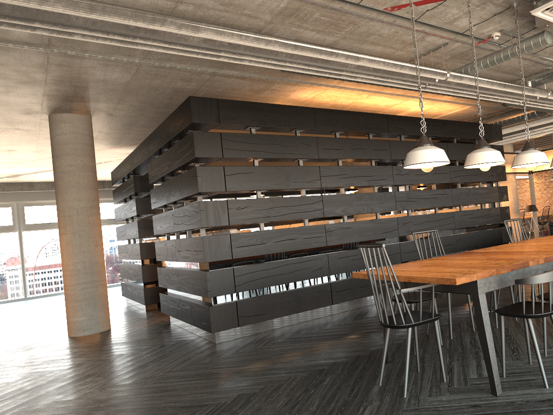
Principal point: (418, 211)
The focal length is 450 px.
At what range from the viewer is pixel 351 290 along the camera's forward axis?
609 centimetres

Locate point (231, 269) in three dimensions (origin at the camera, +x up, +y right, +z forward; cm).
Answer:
(-65, -212, 508)

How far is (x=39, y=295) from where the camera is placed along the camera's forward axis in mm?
12238

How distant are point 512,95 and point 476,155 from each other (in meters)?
2.88

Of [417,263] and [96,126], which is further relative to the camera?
[96,126]

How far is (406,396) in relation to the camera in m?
2.98

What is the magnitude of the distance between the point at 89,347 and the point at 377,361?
13.2 ft

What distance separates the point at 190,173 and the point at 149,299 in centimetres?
381

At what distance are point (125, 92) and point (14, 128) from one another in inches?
105

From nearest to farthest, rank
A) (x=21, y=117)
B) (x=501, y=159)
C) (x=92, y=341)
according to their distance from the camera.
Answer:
(x=501, y=159) < (x=92, y=341) < (x=21, y=117)

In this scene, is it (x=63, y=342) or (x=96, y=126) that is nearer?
(x=63, y=342)

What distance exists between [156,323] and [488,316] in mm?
5757

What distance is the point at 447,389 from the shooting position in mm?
3036

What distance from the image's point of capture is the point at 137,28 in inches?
128

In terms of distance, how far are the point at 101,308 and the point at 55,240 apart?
836 cm

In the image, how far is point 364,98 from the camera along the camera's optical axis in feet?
23.0

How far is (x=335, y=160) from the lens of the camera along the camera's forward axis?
6.23 metres

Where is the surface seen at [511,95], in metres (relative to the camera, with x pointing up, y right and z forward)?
(1.60, 1.27, 6.20)

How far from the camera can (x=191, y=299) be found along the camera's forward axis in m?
5.59

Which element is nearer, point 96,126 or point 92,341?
point 92,341

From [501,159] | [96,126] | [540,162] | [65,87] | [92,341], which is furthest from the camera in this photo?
[96,126]

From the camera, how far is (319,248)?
5.88 m

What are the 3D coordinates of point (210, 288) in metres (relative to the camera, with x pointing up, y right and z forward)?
(-0.83, -2.28, 4.92)
